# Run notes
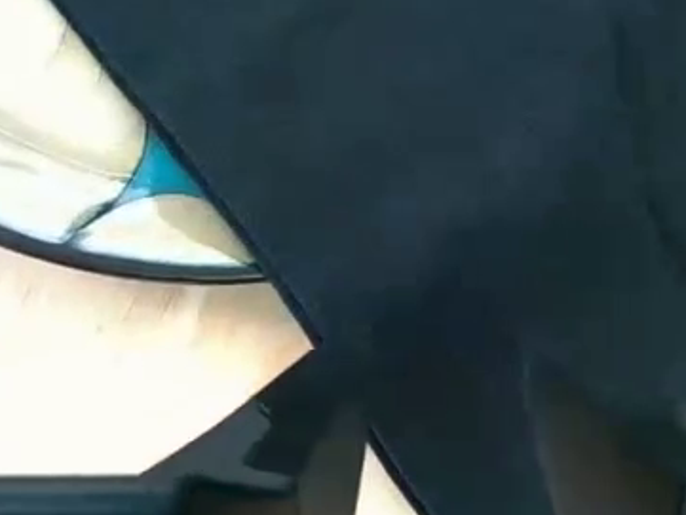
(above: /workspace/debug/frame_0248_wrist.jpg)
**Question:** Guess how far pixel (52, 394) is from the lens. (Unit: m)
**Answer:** 0.152 metres

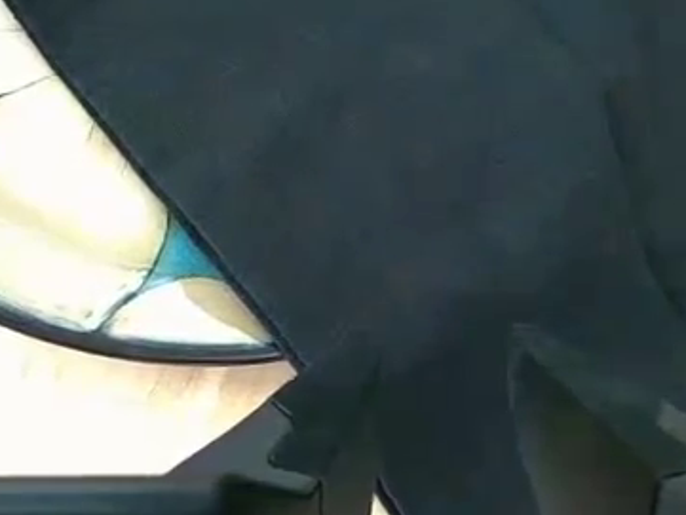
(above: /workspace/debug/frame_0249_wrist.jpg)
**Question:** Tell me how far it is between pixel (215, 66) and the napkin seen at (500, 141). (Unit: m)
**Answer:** 0.082 metres

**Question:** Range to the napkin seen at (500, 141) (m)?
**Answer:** 0.176 metres

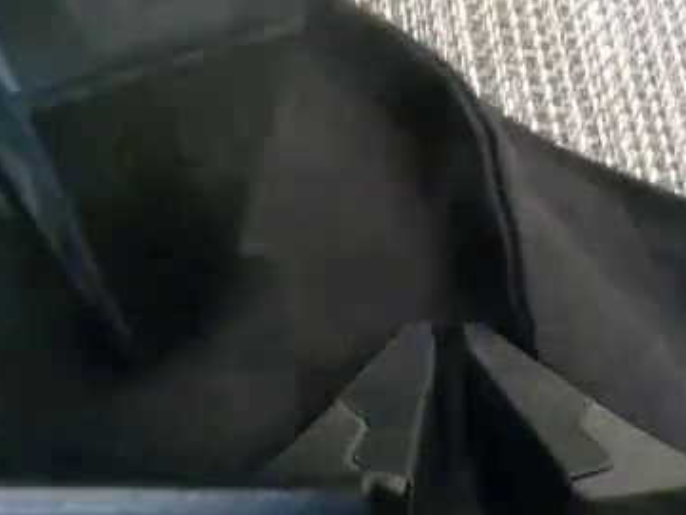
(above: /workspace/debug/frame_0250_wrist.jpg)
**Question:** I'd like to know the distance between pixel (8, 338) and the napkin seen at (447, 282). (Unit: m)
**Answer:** 0.077 metres

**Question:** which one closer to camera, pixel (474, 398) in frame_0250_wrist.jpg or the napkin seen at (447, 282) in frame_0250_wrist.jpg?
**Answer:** pixel (474, 398) in frame_0250_wrist.jpg

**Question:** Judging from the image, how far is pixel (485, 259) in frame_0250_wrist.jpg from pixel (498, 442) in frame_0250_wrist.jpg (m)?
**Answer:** 0.050 metres

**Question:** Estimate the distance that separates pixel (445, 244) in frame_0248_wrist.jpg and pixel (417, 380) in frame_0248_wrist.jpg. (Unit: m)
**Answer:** 0.035 metres

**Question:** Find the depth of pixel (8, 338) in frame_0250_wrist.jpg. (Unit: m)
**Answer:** 0.099 metres

